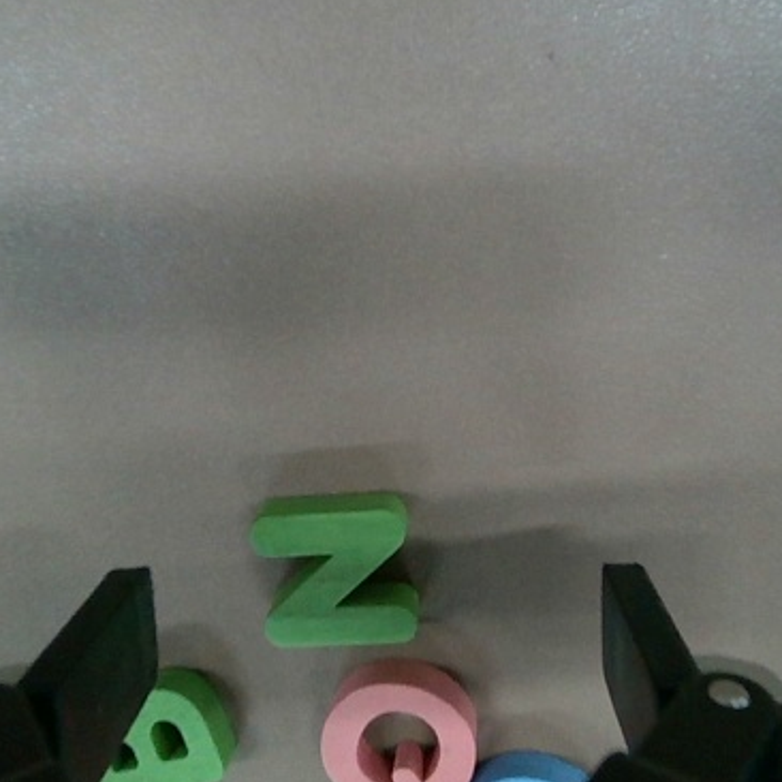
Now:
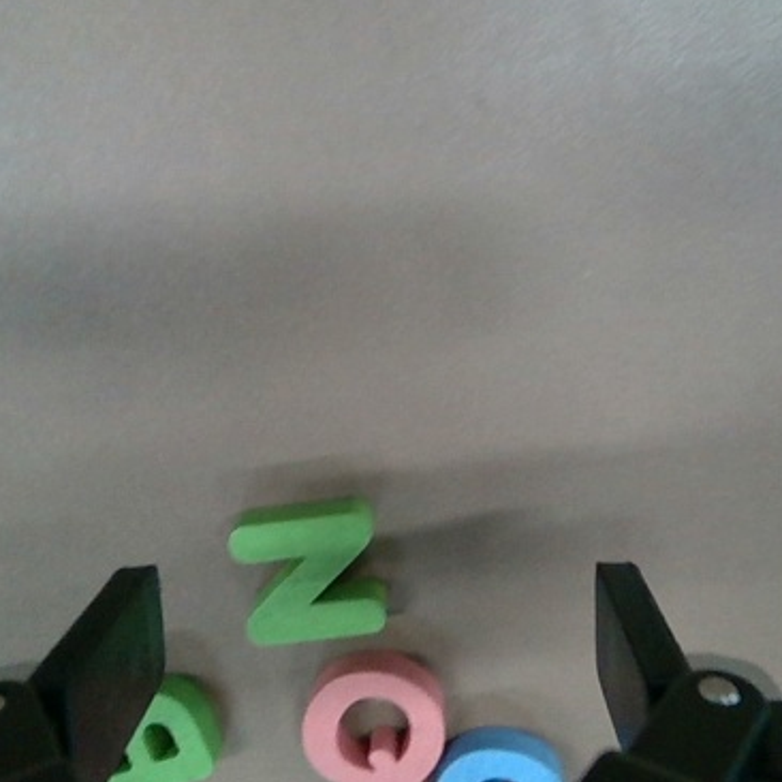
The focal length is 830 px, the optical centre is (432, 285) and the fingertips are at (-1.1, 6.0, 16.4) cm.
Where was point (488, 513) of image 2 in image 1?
[535, 519]
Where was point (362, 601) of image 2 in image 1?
[391, 606]
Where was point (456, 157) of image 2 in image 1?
[520, 116]
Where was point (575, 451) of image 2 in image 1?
[639, 456]
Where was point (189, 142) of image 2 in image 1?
[221, 90]
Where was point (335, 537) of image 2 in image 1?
[365, 536]
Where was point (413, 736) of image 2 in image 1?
[441, 755]
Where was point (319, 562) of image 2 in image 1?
[346, 562]
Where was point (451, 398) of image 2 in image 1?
[501, 389]
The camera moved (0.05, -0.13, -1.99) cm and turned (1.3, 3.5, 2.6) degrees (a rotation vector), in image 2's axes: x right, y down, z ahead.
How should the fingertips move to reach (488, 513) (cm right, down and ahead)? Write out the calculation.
In image 1: (535, 519)
Lens distortion: small
Corrected for the turn = (535, 519) rotated by (-1.3, -3.5, -2.6) degrees = (495, 534)
Shift in y = 534 − 513 = 21 px
Pixels from centre = 534 − 285 = 249 px
Depth = (focal length × move down − pixels from centre × move ahead) / shift = (830 × (-0.13) − 249 × (-1.99)) / 21 = (-107.9 − (-495.51)) / 21 = 387.61 / 21 = 18.5 cm
Right of the camera = (x − centre x) × depth / focal length = (488 − 432) × 18.5 / 830 = 1.2 cm
Down from the camera = (y − centre y) × depth / focal length = (513 − 285) × 18.5 / 830 = 5.1 cm
From the fingertips = (right, down, depth) − fingertips = (1.2, 5.1, 18.5) − (-1.1, 6.0, 16.4) = (2.3, -0.9, 2.1) cm
Between the fingers? no
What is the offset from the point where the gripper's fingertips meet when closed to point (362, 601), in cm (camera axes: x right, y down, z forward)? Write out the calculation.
In image 1: (391, 606)
Lens distortion: small
Corrected for the turn = (391, 606) rotated by (-1.3, -3.5, -2.6) degrees = (355, 632)
Shift in y = 632 − 601 = 31 px
Pixels from centre = 632 − 285 = 347 px
Depth = (focal length × move down − pixels from centre × move ahead) / shift = (830 × (-0.13) − 347 × (-1.99)) / 31 = (-107.9 − (-690.53)) / 31 = 582.63 / 31 = 18.8 cm
Right of the camera = (x − centre x) × depth / focal length = (362 − 432) × 18.8 / 830 = -1.6 cm
Down from the camera = (y − centre y) × depth / focal length = (601 − 285) × 18.8 / 830 = 7.2 cm
From the fingertips = (right, down, depth) − fingertips = (-1.6, 7.2, 18.8) − (-1.1, 6.0, 16.4) = (-0.5, 1.2, 2.4) cm
Between the fingers? no
